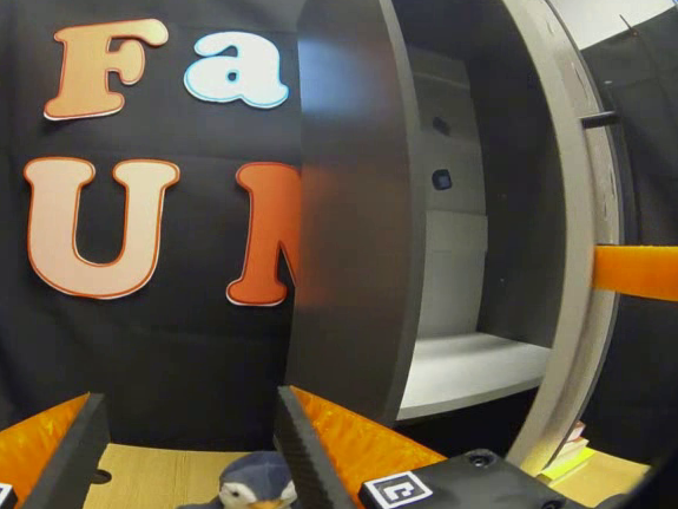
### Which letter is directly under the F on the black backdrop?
The letter U

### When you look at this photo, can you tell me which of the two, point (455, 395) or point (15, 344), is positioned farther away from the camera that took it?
point (15, 344)

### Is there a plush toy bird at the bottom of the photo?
Yes, a plush bird's head is visible at the bottom.

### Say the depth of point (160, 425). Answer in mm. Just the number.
646

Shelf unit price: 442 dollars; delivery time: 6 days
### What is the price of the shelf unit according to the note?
The shelf unit's price is 442 dollars.

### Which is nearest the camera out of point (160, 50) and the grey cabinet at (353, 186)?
grey cabinet at (353, 186)

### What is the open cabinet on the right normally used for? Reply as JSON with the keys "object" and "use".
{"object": "cabinet", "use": "storing things"}

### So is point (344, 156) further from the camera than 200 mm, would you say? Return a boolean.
true

